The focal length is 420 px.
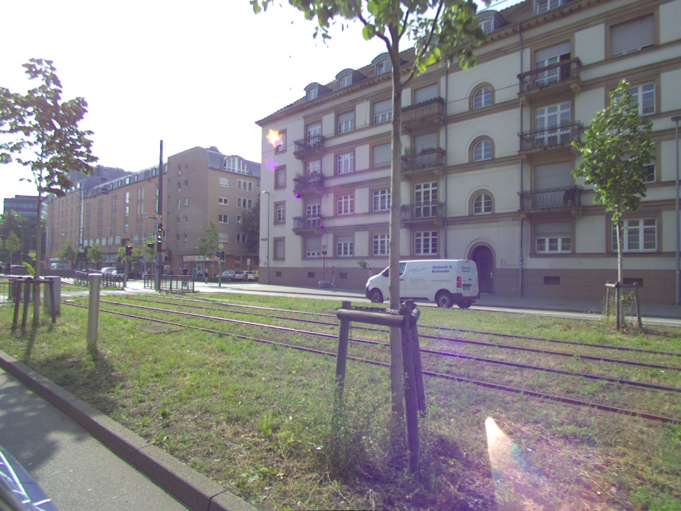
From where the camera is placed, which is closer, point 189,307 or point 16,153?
point 16,153

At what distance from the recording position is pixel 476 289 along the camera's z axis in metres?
15.3

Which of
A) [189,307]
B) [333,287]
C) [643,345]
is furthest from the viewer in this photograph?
[333,287]

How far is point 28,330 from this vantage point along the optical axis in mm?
8886

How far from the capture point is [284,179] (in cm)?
3795

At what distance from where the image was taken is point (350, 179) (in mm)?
32468

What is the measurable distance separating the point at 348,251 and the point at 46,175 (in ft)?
77.9

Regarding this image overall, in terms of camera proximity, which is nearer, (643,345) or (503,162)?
(643,345)

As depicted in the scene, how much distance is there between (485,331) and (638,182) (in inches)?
195

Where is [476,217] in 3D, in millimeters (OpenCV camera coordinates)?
(8142, -2209, 25393)

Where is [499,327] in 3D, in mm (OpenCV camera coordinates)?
(4235, 1871, 11321)

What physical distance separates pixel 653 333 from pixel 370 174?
23.1 metres

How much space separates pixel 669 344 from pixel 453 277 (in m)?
7.61

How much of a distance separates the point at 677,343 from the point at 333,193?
26.8 m

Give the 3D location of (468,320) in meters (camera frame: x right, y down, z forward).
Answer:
(3.90, 1.91, 12.93)

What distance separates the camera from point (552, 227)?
22.7 meters

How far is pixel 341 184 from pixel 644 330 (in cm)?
2511

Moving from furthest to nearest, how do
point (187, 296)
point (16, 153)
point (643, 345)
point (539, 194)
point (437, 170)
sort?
point (437, 170) > point (187, 296) > point (539, 194) > point (16, 153) > point (643, 345)

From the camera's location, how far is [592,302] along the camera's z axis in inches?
821

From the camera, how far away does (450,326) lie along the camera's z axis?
458 inches

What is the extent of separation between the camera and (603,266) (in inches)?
823

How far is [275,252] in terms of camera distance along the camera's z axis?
127 ft
